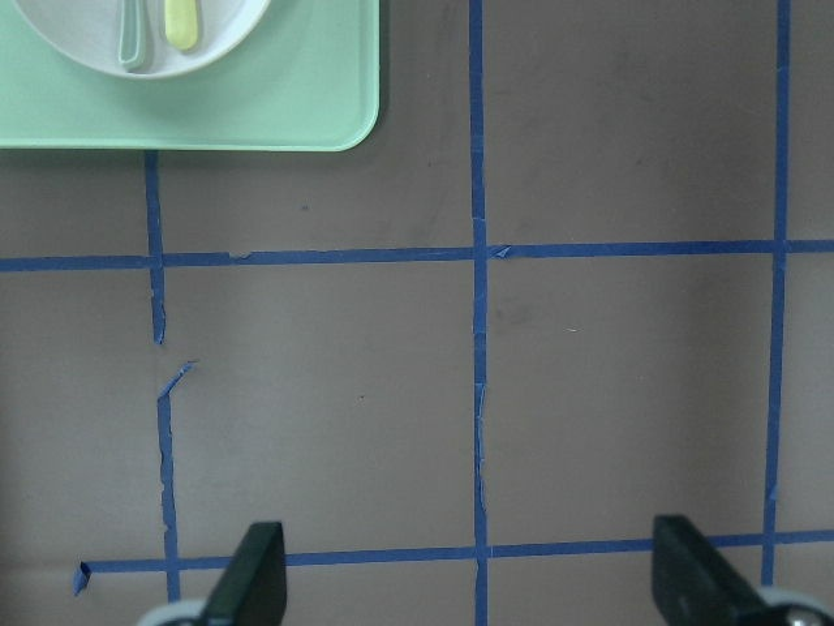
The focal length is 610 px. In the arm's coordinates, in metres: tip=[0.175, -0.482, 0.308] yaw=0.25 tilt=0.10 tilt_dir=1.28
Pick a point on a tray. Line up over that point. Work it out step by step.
Tray: at (296, 88)
Spot straight below the gripper: (419, 380)
Gap right in the picture ~ -0.088 m
Gap up in the picture ~ 0.222 m
Picture right, in the arm's axes = (cos(yaw), sin(yaw)) = (cos(0.25), sin(0.25)) = (0.969, 0.247)
Picture up, in the arm's axes = (-sin(yaw), cos(yaw)) = (-0.247, 0.969)
Move = gap right * picture right + gap up * picture up = -0.088 * (0.969, 0.247) + 0.222 * (-0.247, 0.969) = (-0.140, 0.193) m
New position = tip + move = (0.175, -0.482) + (-0.140, 0.193) = (0.035, -0.289) m
Distance to move = sqrt((-0.140)**2 + 0.193**2) = 0.238 m
Lined up already (within 0.02 m)? 0.238 >= 0.02, so no
